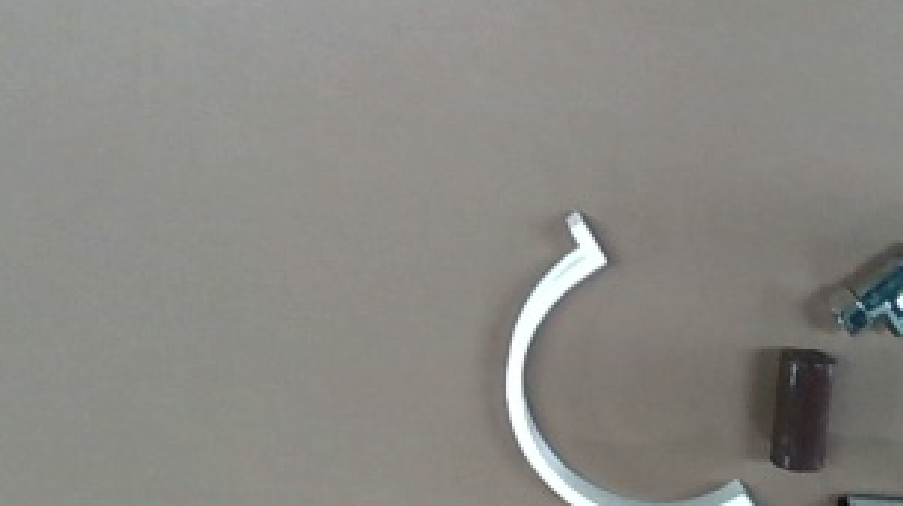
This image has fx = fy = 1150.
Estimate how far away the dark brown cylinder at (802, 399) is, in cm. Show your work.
True span ≈ 6.3 cm
Endpoints: (793, 468), (809, 351)
Span in pixels = √((809 - 793)² + (468 - 351)²) = 118 px
Distance = focal length · true span / span in pixels = 1150 · 6.3 / 118 = 61.4 cm
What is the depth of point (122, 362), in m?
0.632
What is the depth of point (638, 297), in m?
0.621
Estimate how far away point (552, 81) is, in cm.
60.4
